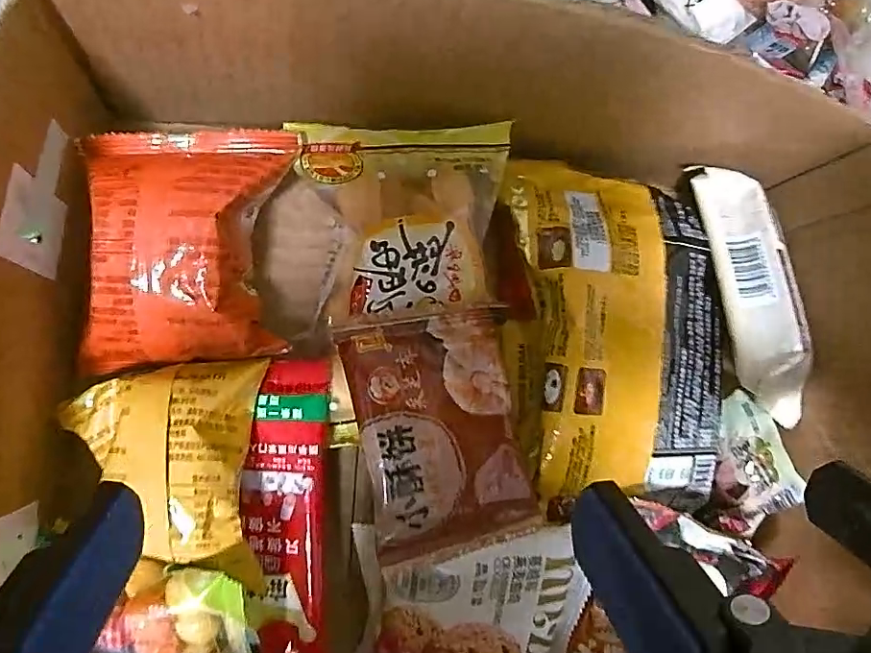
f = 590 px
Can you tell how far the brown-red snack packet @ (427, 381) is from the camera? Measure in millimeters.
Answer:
The z-distance from the camera to the brown-red snack packet @ (427, 381) is 193mm.
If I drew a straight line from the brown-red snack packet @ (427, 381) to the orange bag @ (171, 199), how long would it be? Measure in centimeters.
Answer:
As the crow flies, the brown-red snack packet @ (427, 381) to the orange bag @ (171, 199) is 10.3cm.
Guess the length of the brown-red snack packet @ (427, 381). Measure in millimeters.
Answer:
From one end to the other, the brown-red snack packet @ (427, 381) is roughly 80mm.
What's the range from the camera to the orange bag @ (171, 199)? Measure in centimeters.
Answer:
Measured from the camera, the orange bag @ (171, 199) is 18.1cm away.
